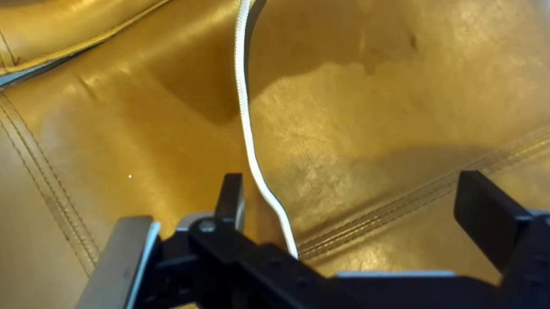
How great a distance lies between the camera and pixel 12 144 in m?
0.262

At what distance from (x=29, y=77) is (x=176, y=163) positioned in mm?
117

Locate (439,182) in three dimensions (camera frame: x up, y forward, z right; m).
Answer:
(-0.021, 0.294, 0.124)

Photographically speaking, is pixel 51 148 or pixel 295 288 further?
pixel 51 148

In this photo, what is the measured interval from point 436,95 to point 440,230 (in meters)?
0.102

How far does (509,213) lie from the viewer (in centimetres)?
12.1

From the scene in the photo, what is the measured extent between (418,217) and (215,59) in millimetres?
193

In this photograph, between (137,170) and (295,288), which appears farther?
(137,170)

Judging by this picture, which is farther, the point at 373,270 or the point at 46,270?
the point at 373,270

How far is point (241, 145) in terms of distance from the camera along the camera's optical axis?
0.294 meters

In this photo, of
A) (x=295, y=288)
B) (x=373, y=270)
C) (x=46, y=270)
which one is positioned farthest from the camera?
(x=373, y=270)

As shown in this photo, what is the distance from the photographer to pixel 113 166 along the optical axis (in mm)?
292

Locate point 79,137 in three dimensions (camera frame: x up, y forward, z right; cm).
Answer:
(1.2, 28.5, -14.0)

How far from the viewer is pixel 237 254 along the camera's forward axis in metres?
0.100

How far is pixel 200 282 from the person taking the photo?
112 millimetres

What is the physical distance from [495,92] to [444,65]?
42 millimetres

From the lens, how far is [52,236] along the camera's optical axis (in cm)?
27.1

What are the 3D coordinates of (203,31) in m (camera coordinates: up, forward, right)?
(0.089, 0.282, -0.051)

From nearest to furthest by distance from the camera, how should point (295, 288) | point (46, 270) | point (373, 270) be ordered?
1. point (295, 288)
2. point (46, 270)
3. point (373, 270)

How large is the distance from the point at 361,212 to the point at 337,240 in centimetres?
2.8

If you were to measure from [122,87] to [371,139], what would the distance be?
7.37 inches

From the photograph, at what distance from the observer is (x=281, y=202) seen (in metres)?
0.300

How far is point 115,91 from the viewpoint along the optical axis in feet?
0.942
